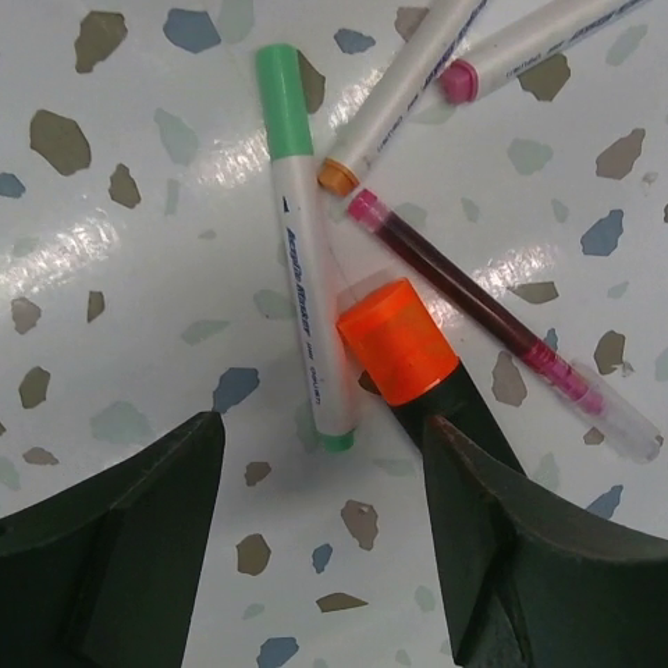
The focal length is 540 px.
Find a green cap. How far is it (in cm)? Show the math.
Position in the image: (279, 77)
Endpoints: (274, 44), (291, 154)
Size in the image = √((291 - 274)² + (154 - 44)²) = 111 px
Real size ≈ 3.1 cm
Distance from the camera = focal length · real size / size in the image = 540 · 3.1 / 111 = 15.1 cm
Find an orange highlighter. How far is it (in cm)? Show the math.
Position in the image: (390, 330)
Endpoints: (396, 416), (465, 371)
Size in the image = √((465 - 396)² + (416 - 371)²) = 82 px
Real size ≈ 2.6 cm
Distance from the camera = focal length · real size / size in the image = 540 · 2.6 / 82 = 17.1 cm
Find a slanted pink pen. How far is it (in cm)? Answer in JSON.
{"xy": [631, 434], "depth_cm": 19.6}
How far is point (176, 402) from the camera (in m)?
0.175
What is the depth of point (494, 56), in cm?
16.2
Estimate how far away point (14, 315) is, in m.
0.162
